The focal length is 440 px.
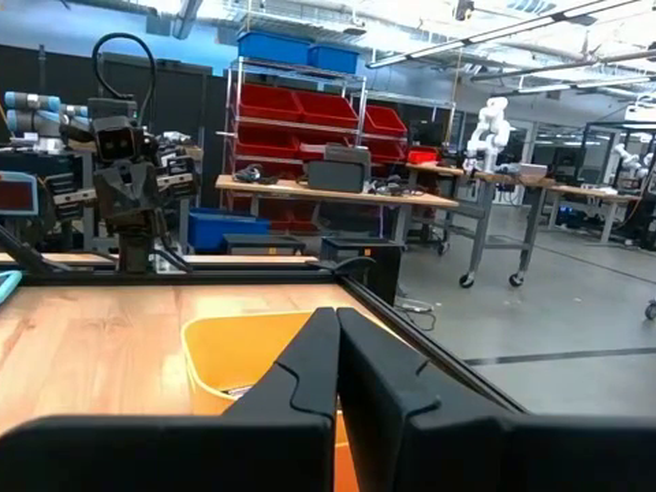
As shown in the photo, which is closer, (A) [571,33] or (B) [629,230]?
(A) [571,33]

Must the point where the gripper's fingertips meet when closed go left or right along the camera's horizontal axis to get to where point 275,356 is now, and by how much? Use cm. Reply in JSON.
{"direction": "left", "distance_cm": 5.7}

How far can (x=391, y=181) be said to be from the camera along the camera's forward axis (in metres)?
3.34

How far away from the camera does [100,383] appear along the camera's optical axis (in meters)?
0.43

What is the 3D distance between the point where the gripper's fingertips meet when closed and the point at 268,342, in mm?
360

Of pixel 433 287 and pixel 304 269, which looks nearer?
pixel 304 269

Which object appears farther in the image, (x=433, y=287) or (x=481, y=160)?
(x=481, y=160)

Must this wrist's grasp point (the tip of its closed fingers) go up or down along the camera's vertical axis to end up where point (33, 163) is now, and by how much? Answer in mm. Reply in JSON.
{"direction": "up", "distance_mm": 463}

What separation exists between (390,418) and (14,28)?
4933 mm

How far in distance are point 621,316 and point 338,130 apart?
2586 millimetres

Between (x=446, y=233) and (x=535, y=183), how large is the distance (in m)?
1.13

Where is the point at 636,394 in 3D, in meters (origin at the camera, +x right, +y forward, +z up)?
(1.529, 2.319, -0.740)

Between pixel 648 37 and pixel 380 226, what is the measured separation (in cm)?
398.5

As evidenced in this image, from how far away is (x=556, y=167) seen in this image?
18.099 ft

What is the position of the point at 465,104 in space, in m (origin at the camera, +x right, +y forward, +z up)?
(1.649, 5.503, 1.712)

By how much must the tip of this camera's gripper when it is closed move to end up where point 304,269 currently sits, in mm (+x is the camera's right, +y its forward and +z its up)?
(-48, 731, -27)

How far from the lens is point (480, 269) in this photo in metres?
4.28

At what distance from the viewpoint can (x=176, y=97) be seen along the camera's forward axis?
3.86 metres

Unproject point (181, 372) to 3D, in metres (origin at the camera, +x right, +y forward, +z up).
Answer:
(-0.160, 0.469, -0.138)

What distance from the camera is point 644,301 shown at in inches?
154.96

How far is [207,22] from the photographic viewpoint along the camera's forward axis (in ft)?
14.76

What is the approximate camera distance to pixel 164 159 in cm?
57.2

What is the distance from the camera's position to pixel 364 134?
383.2 centimetres

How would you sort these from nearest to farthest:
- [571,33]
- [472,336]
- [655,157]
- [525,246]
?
[472,336] → [525,246] → [571,33] → [655,157]

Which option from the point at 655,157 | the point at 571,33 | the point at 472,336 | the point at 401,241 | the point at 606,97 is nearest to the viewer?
the point at 472,336

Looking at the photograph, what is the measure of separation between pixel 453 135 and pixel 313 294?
16.681ft

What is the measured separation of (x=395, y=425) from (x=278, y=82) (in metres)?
3.99
